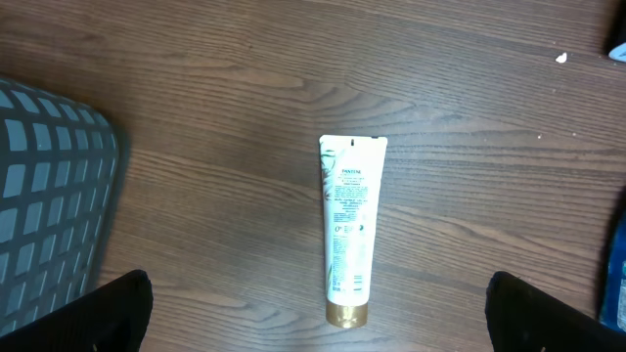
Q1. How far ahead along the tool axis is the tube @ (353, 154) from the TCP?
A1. about 26.8 centimeters

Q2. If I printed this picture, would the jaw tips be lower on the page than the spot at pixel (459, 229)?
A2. yes

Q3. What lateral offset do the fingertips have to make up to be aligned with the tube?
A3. right 4.4 centimeters

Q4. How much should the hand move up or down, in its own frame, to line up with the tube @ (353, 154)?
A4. down 6.5 centimeters

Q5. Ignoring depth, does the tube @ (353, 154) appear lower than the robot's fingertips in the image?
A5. no

